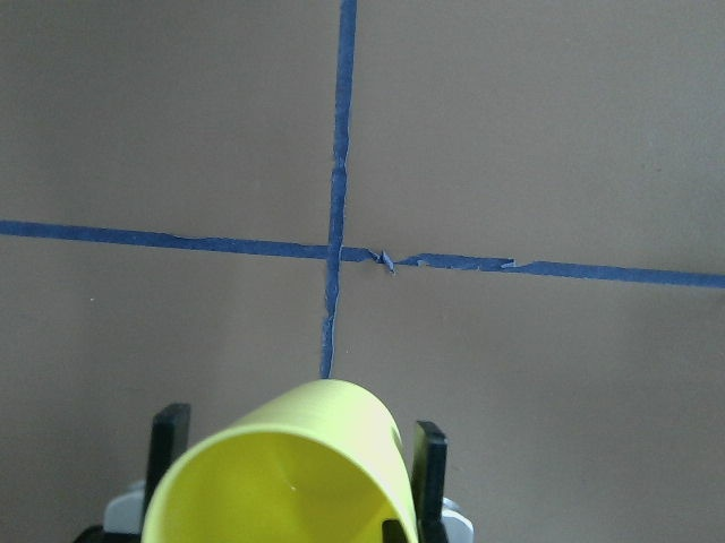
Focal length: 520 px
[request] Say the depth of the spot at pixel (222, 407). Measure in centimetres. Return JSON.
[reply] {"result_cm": 38.7}
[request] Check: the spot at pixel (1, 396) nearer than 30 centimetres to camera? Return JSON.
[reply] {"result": false}
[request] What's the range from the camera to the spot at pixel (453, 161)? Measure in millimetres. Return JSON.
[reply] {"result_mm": 347}
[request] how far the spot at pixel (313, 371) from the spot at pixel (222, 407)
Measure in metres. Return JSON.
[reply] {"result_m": 0.073}
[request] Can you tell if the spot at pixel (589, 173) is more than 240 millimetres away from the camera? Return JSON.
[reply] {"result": true}
